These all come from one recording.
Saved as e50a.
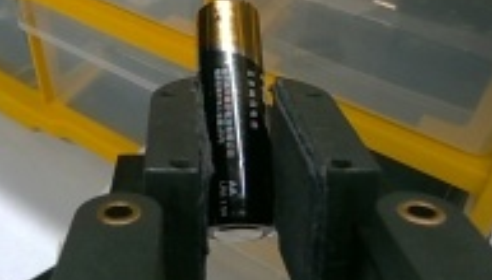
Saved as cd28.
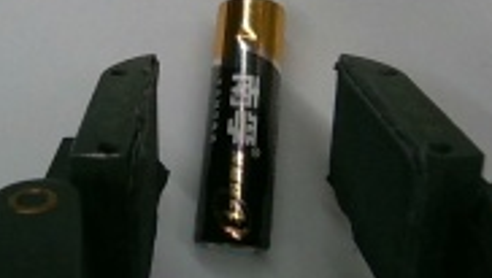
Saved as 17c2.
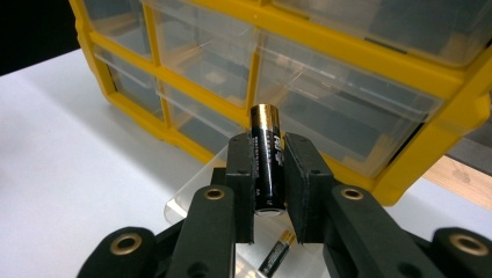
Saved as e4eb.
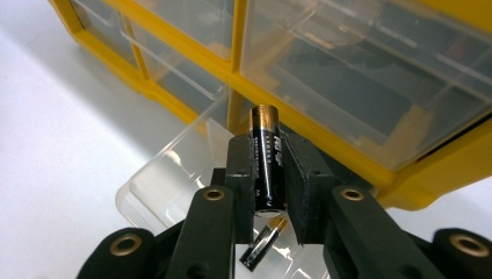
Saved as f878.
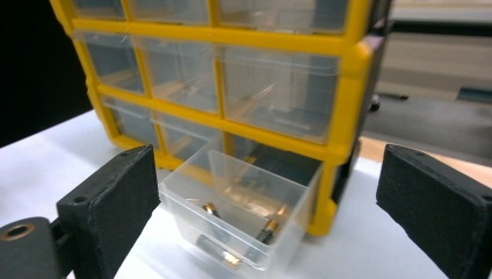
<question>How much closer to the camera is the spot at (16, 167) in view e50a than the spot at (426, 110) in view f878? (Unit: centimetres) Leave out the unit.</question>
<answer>149.1</answer>
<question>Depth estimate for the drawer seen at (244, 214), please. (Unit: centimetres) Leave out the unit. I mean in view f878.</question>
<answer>30.3</answer>
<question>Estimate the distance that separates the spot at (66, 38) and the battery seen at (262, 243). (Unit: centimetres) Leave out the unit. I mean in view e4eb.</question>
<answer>36.4</answer>
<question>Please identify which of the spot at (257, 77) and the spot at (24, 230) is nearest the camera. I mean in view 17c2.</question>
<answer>spot at (257, 77)</answer>
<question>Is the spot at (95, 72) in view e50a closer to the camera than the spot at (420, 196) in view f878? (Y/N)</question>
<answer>N.</answer>
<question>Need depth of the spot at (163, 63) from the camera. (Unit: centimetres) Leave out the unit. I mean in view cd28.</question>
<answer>12.8</answer>
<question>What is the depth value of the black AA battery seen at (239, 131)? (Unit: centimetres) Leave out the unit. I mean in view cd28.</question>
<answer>11.3</answer>
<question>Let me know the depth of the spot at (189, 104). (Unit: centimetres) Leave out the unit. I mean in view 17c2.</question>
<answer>26.6</answer>
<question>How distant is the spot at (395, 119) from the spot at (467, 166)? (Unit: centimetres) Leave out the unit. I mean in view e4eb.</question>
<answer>3.3</answer>
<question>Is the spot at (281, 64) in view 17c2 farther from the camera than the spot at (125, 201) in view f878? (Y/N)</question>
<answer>Y.</answer>
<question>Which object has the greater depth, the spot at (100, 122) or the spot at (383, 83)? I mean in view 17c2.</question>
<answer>spot at (100, 122)</answer>
